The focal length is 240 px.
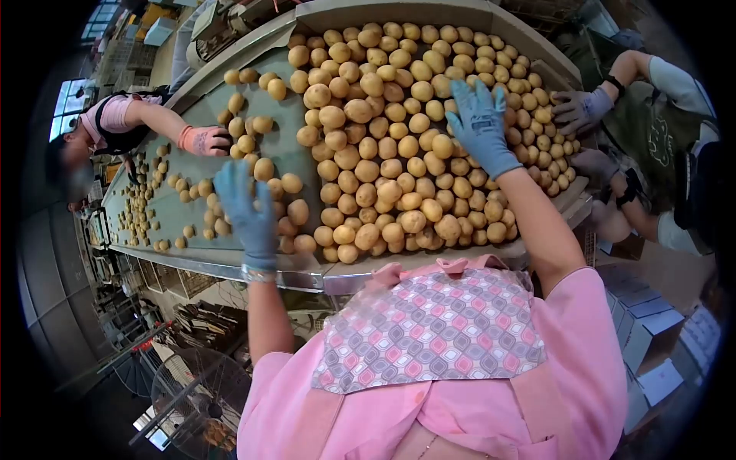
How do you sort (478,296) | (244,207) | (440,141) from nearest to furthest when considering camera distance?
(478,296) < (244,207) < (440,141)

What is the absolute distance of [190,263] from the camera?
0.58m

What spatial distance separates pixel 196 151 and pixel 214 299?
2364 millimetres

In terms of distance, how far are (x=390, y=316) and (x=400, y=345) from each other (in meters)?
0.04

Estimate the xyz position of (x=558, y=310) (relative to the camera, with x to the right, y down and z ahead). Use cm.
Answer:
(21.8, 9.0, 20.7)

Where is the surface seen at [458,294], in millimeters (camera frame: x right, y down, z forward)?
(98, 71, 261)

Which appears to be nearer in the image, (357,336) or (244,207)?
(357,336)

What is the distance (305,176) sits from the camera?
452 millimetres

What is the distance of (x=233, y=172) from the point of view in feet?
1.13

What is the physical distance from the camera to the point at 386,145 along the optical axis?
0.43 metres

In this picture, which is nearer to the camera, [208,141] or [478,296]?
[478,296]

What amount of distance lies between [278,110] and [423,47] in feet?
1.09

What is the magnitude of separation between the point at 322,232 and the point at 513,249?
15.97 inches

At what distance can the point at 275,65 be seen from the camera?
0.39 metres

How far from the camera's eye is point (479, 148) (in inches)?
14.06

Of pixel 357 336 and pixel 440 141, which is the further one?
pixel 440 141

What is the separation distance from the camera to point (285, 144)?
1.411 feet

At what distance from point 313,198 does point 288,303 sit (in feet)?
2.30

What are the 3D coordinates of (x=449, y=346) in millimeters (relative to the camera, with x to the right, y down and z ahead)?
(71, 108, 201)

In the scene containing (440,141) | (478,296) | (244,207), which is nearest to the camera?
(478,296)

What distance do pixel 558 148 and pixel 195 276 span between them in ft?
5.73

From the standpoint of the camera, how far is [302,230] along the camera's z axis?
18.21 inches

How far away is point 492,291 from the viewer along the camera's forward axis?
246 millimetres
